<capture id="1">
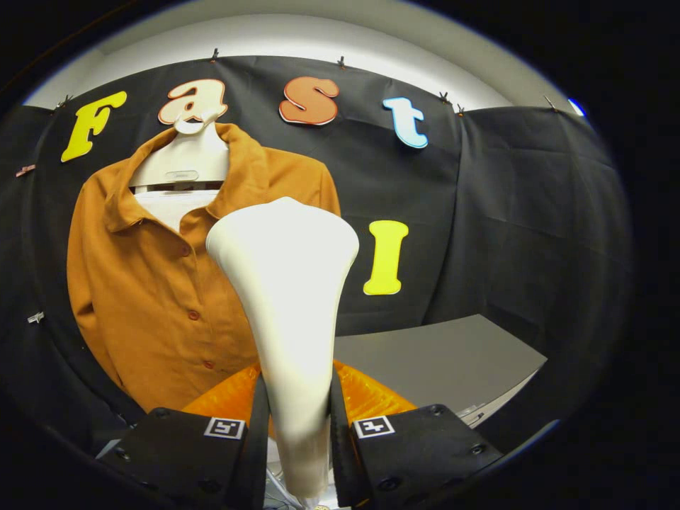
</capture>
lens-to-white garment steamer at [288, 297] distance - 10.7 cm.
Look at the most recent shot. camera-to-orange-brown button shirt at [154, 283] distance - 22.9 cm.
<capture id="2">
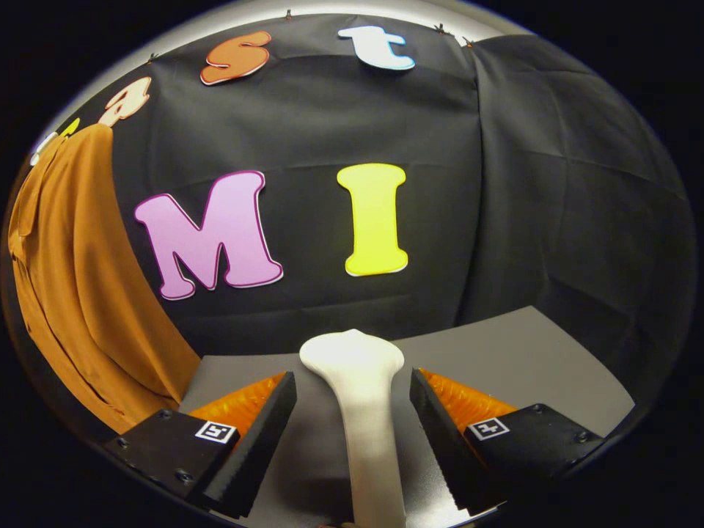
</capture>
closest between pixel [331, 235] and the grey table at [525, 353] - The grey table at [525, 353].
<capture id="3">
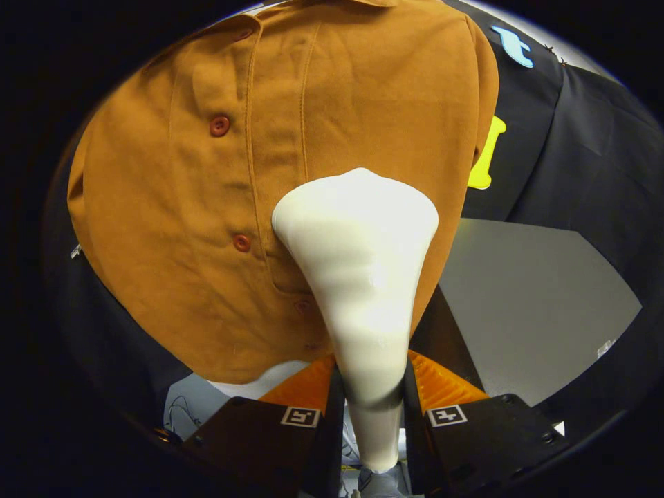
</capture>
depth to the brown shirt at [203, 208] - 14.6 cm.
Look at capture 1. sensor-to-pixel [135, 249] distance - 21.2 cm.
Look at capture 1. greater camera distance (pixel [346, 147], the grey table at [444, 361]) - Pixel [346, 147].
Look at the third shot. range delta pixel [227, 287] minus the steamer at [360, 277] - 7.8 cm.
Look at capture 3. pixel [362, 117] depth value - 11.9 cm.
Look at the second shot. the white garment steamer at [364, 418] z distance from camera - 16.7 cm.
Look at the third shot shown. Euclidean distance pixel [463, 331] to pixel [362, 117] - 20.2 cm.
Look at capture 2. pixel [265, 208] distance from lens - 54.0 cm.
